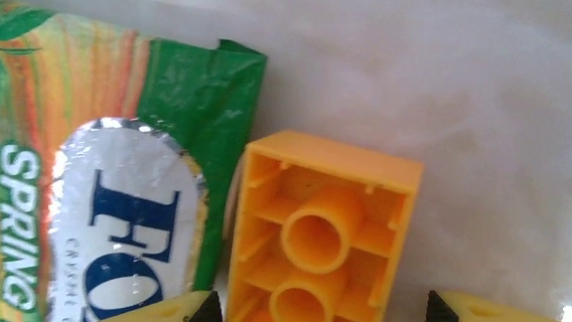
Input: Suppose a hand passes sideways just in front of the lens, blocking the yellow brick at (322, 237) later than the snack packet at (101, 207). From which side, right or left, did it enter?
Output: left
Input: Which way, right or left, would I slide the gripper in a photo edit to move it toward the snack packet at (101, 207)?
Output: left
